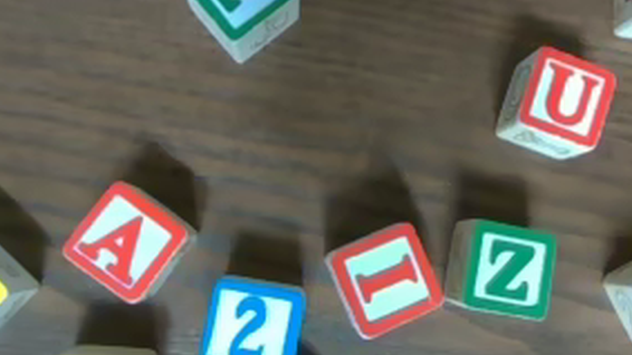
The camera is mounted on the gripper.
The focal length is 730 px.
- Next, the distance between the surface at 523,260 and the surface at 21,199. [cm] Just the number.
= 17.8
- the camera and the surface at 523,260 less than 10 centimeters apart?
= No.
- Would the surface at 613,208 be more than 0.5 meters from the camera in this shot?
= No.
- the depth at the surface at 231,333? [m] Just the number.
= 0.237
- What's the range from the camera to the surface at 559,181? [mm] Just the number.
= 276
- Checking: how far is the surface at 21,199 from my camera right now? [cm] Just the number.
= 26.8
